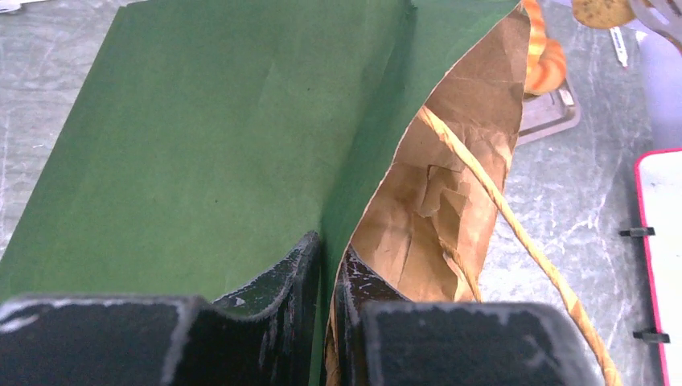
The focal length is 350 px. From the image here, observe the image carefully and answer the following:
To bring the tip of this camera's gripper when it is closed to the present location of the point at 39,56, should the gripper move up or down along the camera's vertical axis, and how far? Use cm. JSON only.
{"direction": "up", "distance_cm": 14.4}

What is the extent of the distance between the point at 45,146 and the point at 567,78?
707 millimetres

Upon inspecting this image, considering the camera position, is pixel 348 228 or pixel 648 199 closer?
pixel 348 228

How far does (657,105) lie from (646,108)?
0.042 meters

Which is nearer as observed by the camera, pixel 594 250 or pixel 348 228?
pixel 348 228

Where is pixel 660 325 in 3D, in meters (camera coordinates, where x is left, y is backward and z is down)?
(-0.475, -0.509, 0.192)

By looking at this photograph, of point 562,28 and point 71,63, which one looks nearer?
point 71,63

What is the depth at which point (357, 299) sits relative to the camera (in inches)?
3.11

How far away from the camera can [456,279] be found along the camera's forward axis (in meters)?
0.214

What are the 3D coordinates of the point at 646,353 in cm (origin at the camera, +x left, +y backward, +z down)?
(-46.8, -52.5, 24.1)

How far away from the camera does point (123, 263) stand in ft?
0.736

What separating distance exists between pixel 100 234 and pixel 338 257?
0.198 meters

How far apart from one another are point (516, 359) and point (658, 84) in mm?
912

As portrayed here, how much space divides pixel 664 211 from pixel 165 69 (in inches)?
26.95

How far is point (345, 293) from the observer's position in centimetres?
8.4

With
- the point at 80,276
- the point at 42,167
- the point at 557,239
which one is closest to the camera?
the point at 80,276

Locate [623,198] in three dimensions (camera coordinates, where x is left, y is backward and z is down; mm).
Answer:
(-470, -568, 5)

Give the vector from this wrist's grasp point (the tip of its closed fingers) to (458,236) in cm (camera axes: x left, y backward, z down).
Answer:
(-7.8, -6.1, 0.7)

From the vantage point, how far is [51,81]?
0.313m

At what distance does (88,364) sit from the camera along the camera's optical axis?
3.0 cm

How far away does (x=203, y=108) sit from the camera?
23.4 centimetres

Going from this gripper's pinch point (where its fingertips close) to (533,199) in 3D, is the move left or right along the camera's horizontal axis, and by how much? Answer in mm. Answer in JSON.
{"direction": "right", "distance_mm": 286}

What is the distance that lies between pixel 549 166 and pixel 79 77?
0.599 metres

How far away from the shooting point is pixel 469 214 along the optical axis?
21.0 centimetres

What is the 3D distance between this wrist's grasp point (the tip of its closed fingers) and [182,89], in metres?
0.162

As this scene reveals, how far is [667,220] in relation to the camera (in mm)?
517

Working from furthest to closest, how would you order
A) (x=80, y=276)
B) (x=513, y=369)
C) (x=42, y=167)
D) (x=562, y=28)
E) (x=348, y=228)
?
1. (x=562, y=28)
2. (x=42, y=167)
3. (x=80, y=276)
4. (x=348, y=228)
5. (x=513, y=369)
